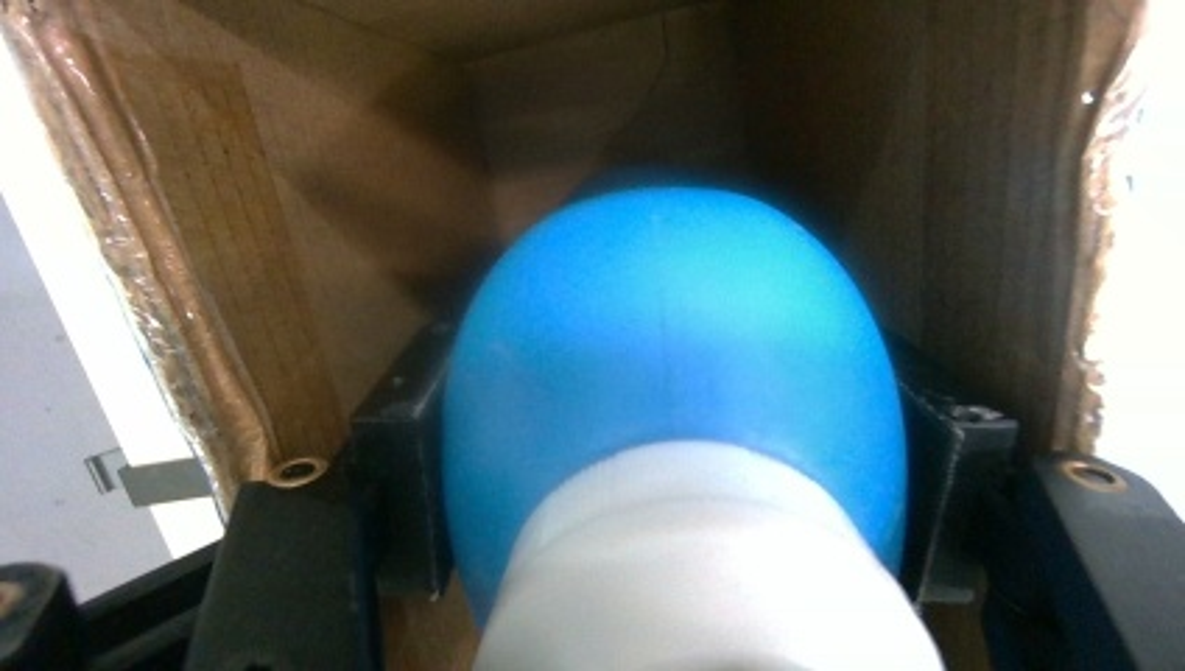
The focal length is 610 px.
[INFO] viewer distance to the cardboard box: 8.7 cm
